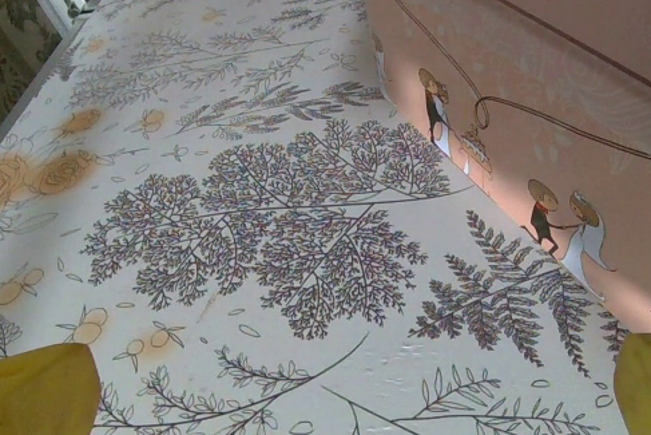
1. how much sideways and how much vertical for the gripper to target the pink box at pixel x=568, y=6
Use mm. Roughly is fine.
54 mm to the right; 53 mm up
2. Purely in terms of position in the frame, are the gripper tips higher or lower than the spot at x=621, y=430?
higher
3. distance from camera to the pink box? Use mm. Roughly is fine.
around 130 mm
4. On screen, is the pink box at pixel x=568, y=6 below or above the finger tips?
above
